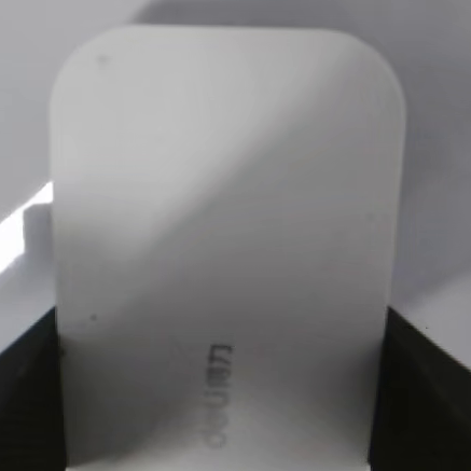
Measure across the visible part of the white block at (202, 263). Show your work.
Real size ~ 6.1 cm
Endpoints: (56, 263), (392, 263)
Size in the image = 392 - 56 = 336 px
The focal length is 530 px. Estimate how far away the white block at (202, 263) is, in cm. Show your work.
Depth = focal length * real size / size in the image = 530 * 6.1 / 336 = 9.6 cm
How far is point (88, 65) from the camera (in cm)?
8.9
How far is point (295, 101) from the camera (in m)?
0.090
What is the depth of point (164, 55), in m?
0.089
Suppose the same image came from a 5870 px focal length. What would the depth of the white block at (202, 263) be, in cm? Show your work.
Depth = focal length * real size / size in the image = 5870 * 6.1 / 336 = 106.6 cm
